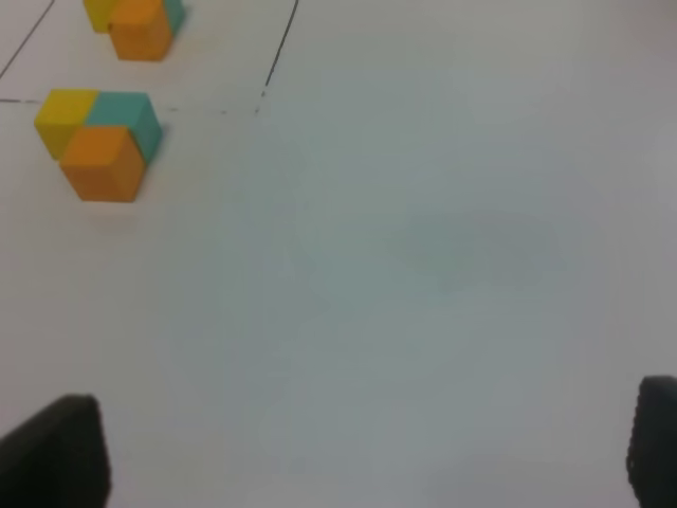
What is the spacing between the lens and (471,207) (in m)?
0.469

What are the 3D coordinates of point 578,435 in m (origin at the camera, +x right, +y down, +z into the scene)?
(0.134, 0.098, 0.357)

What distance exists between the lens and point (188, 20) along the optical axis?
64.8 cm

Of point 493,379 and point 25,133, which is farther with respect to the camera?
point 25,133

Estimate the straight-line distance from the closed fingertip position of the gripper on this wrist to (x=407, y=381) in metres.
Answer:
0.269

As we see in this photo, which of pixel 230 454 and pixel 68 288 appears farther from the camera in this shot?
pixel 68 288

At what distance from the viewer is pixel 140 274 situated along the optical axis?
1.457ft

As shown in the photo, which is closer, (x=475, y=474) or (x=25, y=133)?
(x=475, y=474)

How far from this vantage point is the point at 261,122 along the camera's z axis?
0.542m

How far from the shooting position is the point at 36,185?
50.6 centimetres

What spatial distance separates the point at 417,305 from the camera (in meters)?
0.417

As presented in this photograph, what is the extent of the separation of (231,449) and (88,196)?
0.235 metres

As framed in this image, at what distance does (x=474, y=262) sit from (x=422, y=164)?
0.103 metres

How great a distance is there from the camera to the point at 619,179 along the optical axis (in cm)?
47.9

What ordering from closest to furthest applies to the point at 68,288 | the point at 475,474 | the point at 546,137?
the point at 475,474 → the point at 68,288 → the point at 546,137

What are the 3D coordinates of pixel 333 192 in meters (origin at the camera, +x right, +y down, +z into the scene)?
(-0.002, -0.051, 0.487)

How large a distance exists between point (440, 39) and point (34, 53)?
0.391 meters

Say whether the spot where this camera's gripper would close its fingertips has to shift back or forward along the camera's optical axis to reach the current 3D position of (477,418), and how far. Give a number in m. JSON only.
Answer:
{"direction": "forward", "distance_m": 0.246}

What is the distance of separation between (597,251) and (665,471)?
0.354 metres

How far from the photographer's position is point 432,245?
44.9 centimetres

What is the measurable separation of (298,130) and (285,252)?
0.432 feet

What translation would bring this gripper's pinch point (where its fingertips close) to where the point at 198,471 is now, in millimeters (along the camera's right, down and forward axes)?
(-81, 87, 235)

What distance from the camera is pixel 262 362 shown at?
1.298ft

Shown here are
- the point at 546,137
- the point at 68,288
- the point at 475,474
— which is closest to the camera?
the point at 475,474

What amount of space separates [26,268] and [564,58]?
1.569ft

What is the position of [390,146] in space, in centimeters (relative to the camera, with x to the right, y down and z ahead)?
(4.4, -9.0, 51.5)

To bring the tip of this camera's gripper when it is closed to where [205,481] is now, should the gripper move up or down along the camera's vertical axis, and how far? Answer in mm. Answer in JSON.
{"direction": "down", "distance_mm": 91}
